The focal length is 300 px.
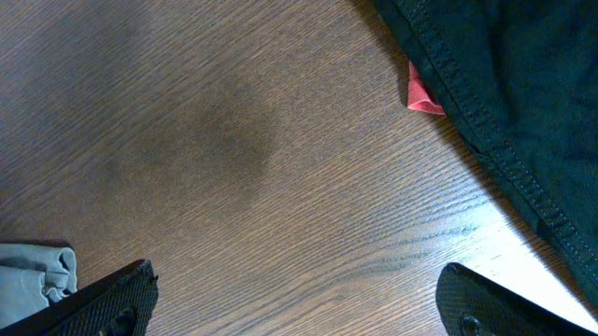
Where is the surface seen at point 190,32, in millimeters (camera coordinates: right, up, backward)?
(-73, 93, -208)

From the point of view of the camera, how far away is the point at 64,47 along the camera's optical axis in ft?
0.730

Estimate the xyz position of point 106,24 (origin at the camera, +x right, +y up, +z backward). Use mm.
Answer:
(-137, 103, -217)

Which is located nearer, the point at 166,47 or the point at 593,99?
the point at 593,99

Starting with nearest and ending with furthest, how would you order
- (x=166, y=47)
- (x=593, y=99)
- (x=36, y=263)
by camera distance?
(x=593, y=99), (x=166, y=47), (x=36, y=263)

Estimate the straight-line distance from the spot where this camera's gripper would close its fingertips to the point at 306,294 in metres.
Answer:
0.124

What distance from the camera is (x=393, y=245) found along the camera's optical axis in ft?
0.646

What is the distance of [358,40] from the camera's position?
0.633 feet

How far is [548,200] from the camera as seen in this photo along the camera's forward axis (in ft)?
0.568

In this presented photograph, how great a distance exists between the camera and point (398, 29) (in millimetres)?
177

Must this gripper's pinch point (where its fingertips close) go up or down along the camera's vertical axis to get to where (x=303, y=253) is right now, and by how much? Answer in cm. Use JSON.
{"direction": "down", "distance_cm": 2.4}

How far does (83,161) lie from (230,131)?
0.117 meters

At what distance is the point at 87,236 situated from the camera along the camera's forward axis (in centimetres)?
22.9

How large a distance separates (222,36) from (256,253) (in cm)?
15.0

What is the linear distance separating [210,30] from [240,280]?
17.5 cm

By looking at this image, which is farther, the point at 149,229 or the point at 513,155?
the point at 149,229

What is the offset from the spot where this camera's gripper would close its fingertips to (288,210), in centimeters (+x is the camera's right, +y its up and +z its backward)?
(-0.5, 0.5, -11.1)

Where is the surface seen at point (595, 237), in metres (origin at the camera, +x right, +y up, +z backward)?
(0.170, -0.040, -0.171)

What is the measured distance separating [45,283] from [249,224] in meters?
0.173

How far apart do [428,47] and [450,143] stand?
60 mm

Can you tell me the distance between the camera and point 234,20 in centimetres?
20.3

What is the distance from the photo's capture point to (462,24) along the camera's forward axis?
0.552 feet

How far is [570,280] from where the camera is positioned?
0.183 metres

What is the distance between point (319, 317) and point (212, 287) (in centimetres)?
7.8

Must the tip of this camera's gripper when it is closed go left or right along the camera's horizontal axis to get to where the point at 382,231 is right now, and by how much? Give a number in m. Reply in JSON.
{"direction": "right", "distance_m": 0.056}

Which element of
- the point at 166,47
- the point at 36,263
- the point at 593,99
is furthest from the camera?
the point at 36,263

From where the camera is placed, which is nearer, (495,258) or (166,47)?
(495,258)
